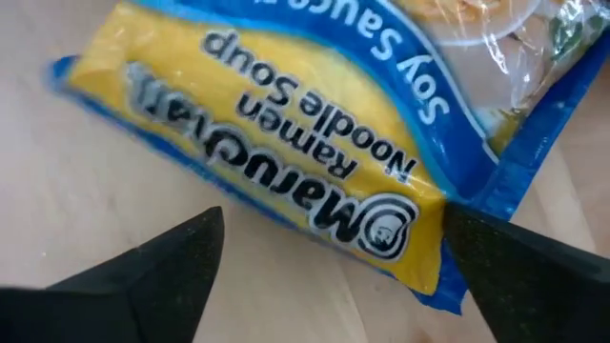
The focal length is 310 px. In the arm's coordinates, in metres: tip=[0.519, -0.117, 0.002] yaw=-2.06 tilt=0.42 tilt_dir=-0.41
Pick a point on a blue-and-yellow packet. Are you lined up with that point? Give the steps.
Blue-and-yellow packet: pixel (286, 162)
Spot straight below the gripper: (335, 225)
Offset right in the picture ≈ -0.015 m
Offset up in the picture ≈ 0.019 m
Picture right, in the arm's axes = (cos(yaw), sin(yaw)) = (cos(-2.06), sin(-2.06)) = (-0.470, -0.883)
Picture up, in the arm's axes = (-sin(yaw), cos(yaw)) = (0.883, -0.470)
Move = offset right · picture right + offset up · picture up = -0.015 · (-0.470, -0.883) + 0.019 · (0.883, -0.470) = (0.024, 0.004) m
Goal = tip + move = (0.519, -0.117) + (0.024, 0.004) = (0.543, -0.113) m
Length of the move = √(0.024² + 0.004²) = 0.024 m
Lined up (within 0.02 m)? 0.024 ≥ 0.02, so no
